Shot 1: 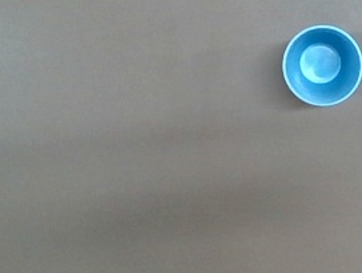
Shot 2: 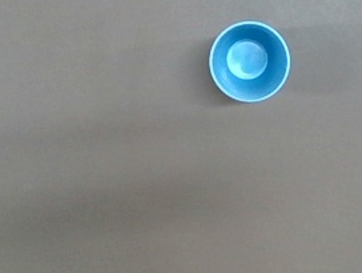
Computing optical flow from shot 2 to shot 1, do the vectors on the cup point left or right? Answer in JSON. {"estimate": "right"}
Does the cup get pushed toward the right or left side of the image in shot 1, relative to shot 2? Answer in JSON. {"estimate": "right"}
